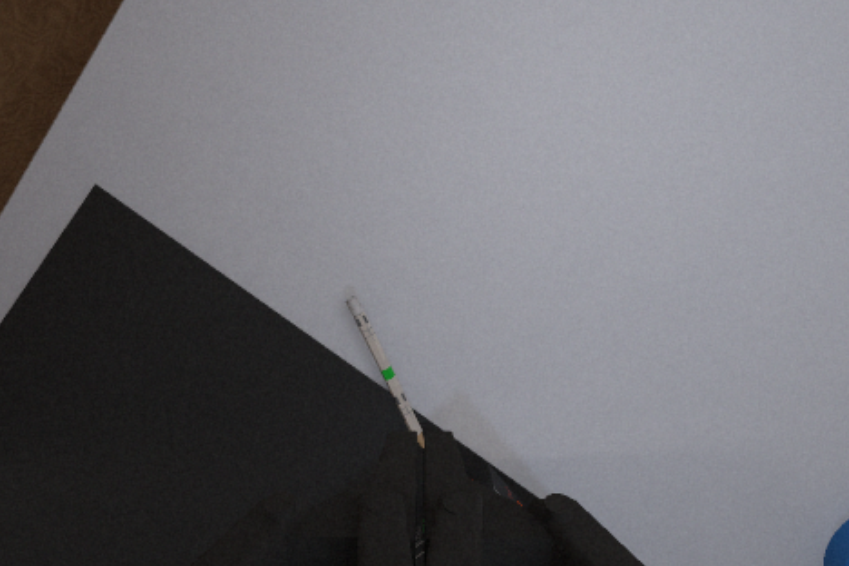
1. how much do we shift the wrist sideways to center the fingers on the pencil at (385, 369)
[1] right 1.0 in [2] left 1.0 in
2
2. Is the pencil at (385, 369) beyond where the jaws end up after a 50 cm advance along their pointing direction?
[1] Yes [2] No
2
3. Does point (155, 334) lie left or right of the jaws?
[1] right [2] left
2
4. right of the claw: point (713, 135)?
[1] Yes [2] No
1
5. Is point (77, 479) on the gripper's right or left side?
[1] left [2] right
1
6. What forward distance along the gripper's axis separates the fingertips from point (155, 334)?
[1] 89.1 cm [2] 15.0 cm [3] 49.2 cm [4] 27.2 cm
4
